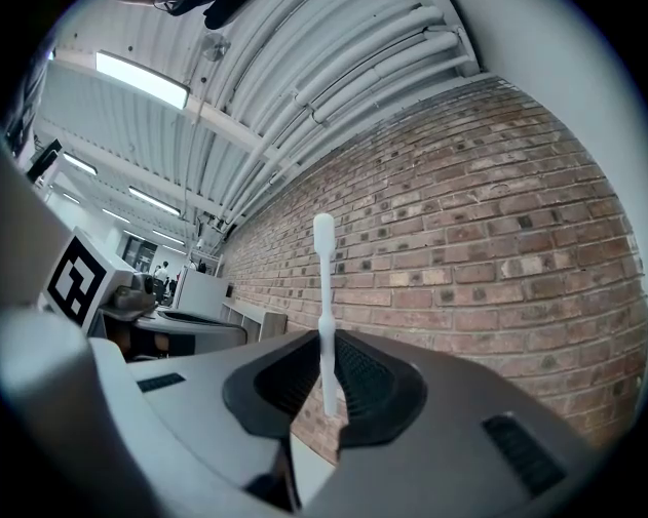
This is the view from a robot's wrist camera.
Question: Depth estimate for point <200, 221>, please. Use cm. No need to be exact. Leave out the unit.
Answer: 273

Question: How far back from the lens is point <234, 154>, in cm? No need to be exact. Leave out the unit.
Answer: 150

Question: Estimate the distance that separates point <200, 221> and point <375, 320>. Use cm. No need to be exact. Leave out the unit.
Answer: 369

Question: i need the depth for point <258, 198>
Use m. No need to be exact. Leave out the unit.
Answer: 1.77

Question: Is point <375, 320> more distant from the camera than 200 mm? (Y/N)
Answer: Y

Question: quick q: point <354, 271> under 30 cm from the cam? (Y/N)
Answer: N

